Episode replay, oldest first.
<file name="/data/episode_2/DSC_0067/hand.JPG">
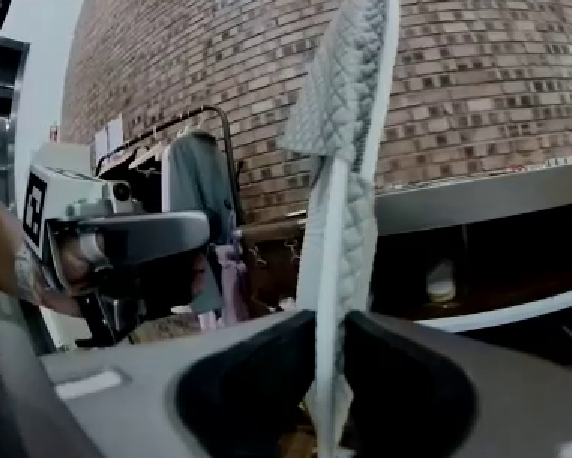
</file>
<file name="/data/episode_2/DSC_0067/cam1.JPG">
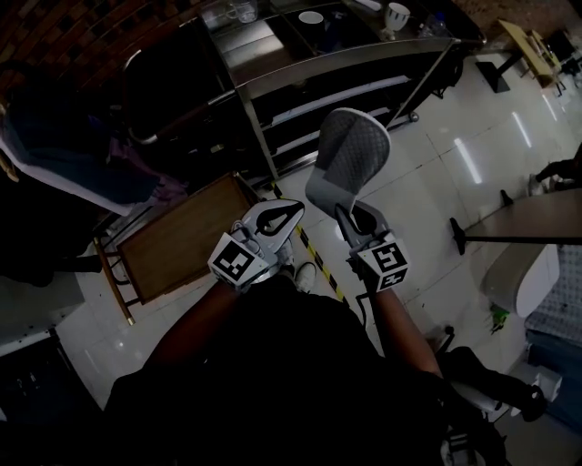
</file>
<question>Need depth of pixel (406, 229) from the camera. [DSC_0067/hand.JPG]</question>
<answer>38.6 cm.</answer>
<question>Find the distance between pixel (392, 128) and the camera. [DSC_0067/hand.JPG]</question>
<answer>75.8 cm.</answer>
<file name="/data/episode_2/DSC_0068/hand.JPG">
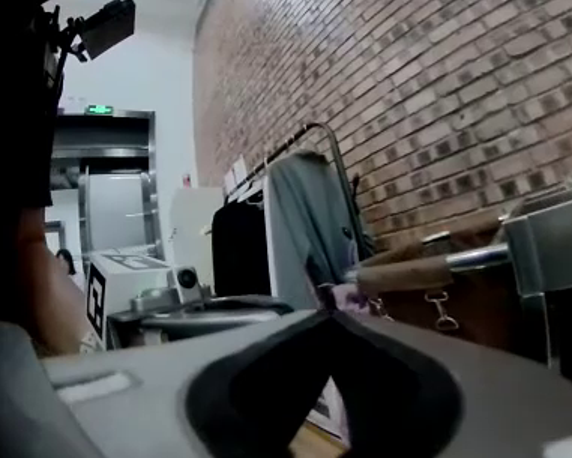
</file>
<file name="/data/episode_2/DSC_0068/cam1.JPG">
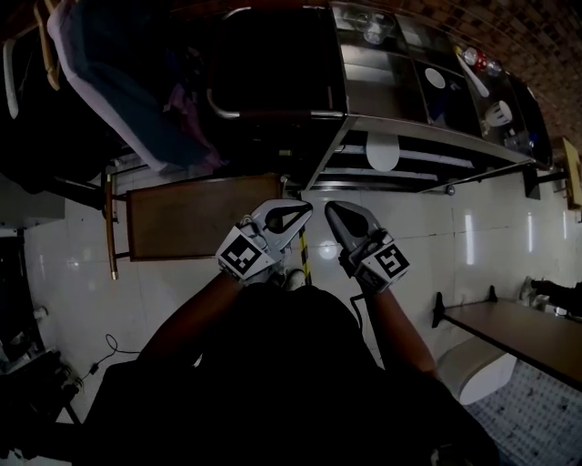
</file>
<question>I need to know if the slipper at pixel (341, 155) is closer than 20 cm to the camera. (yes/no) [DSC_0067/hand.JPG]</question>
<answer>Yes.</answer>
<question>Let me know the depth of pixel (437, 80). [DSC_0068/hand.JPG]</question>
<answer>51.9 cm.</answer>
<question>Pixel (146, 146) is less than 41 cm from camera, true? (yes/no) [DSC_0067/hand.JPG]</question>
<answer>No.</answer>
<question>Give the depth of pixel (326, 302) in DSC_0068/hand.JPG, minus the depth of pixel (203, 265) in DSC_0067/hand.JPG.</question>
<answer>37.2 cm.</answer>
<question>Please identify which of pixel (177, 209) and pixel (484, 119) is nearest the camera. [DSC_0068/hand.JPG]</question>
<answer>Pixel (484, 119).</answer>
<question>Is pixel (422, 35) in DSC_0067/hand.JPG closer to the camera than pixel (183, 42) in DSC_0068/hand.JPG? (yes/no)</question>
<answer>Yes.</answer>
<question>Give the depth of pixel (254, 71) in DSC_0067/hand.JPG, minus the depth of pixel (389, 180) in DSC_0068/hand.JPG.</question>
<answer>19.7 cm.</answer>
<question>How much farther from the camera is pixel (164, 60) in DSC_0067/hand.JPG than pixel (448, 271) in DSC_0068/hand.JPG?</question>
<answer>93.5 cm.</answer>
